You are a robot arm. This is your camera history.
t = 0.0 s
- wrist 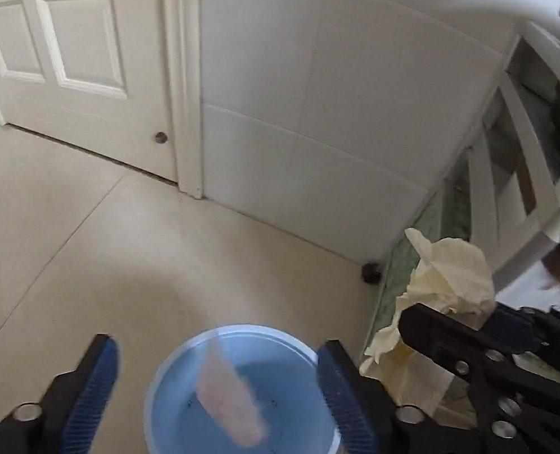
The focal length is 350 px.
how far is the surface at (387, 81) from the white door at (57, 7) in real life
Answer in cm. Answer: 73.6
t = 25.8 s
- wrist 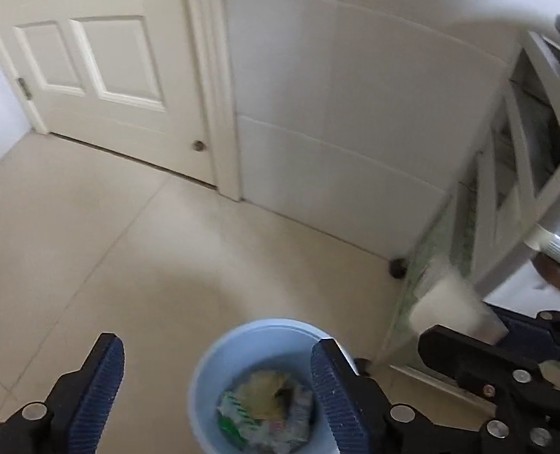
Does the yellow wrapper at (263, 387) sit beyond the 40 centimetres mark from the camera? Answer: Yes.
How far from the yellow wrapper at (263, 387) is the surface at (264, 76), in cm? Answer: 60.4
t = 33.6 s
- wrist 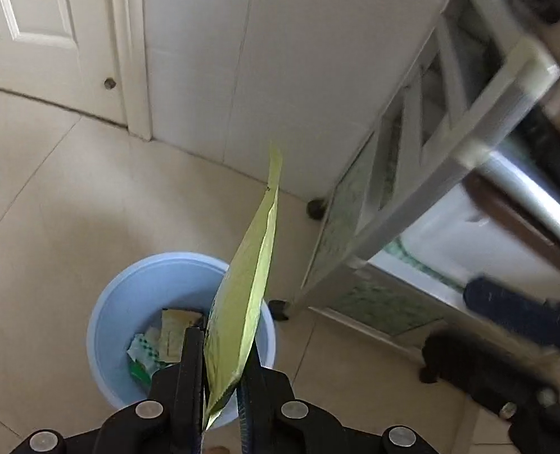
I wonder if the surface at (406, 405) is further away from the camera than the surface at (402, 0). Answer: Yes.
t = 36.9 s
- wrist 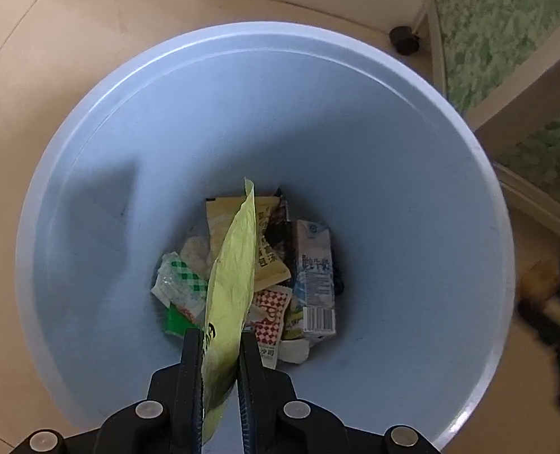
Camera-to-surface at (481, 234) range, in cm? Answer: 19.6
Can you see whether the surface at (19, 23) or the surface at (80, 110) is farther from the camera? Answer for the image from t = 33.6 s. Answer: surface at (80, 110)
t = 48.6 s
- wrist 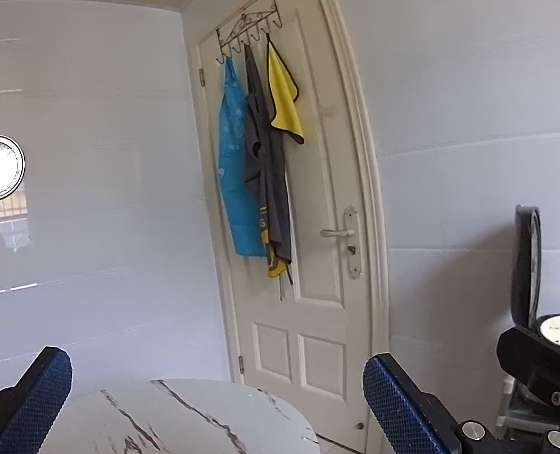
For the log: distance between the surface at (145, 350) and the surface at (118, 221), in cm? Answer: 64.3
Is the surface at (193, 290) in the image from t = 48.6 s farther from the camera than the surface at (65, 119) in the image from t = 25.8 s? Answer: Yes.
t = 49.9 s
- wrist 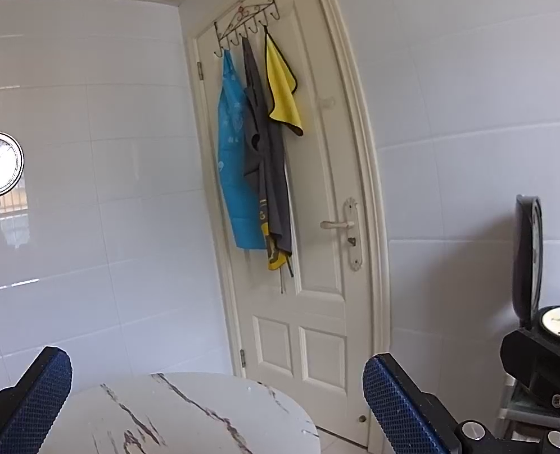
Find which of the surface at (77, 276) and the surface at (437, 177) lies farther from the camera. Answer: surface at (77, 276)
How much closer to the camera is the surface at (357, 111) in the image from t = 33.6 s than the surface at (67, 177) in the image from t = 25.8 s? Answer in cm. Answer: 35.3
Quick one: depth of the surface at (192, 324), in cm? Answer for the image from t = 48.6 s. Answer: 179.3
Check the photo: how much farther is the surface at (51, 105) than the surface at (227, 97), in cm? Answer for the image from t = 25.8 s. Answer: 29.0
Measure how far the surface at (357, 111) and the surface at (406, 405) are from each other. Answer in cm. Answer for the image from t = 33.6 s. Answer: 68.0
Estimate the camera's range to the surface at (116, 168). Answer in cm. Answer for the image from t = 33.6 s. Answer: 86.0
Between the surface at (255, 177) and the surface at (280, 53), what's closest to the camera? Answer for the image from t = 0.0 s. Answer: surface at (280, 53)
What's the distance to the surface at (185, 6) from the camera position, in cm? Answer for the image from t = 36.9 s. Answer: 44.2
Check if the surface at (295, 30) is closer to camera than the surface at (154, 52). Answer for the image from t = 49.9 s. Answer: Yes.
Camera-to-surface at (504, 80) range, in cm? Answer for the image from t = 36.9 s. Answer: 29.3
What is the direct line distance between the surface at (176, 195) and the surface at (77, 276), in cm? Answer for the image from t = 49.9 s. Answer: 63.4
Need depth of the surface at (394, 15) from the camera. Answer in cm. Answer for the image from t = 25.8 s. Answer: 44.6
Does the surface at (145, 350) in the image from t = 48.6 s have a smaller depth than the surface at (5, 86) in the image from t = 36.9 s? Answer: No.
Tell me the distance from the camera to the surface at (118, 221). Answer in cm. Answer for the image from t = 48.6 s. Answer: 154.4
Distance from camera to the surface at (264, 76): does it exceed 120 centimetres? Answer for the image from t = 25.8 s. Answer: No.
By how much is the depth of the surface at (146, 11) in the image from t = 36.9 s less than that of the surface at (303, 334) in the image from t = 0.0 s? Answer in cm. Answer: 33.1
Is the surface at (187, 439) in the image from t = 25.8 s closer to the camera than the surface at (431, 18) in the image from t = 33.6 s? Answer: No.
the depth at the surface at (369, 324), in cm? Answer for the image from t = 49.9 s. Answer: 125.9
